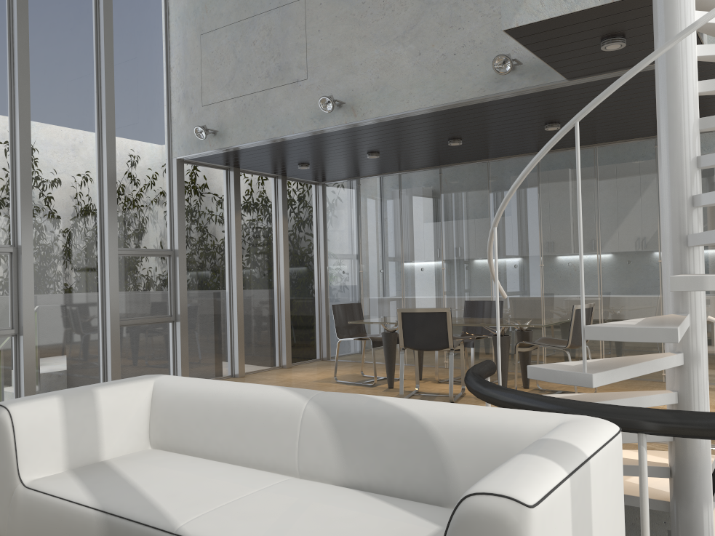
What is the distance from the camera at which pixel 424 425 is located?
248 cm

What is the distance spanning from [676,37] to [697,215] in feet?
3.69

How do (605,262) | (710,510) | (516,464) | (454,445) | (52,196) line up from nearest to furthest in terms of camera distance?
1. (516,464)
2. (454,445)
3. (710,510)
4. (52,196)
5. (605,262)

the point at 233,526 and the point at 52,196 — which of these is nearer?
the point at 233,526

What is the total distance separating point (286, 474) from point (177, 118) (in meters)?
5.67

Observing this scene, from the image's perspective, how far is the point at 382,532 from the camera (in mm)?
2120

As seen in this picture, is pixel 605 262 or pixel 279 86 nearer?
pixel 279 86

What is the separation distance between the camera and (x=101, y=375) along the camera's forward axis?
267 inches

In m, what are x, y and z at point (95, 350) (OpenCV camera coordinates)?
(-2.74, 0.86, 6.74)

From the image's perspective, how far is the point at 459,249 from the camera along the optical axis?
847 cm

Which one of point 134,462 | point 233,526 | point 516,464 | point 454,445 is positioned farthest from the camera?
point 134,462

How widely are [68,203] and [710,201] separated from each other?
5774 millimetres

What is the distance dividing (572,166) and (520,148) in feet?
2.26

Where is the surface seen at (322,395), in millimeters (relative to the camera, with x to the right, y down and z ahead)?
(-156, 569, 2881)

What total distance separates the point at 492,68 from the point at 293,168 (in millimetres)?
3751

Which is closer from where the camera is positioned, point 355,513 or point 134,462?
point 355,513

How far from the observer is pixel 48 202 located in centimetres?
637

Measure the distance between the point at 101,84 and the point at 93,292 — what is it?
221 cm

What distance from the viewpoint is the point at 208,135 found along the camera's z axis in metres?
7.22

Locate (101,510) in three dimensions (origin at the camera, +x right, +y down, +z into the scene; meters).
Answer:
(-0.99, 0.93, 2.49)

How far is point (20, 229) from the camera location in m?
6.03

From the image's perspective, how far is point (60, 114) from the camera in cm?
651

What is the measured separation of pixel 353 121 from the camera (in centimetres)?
608
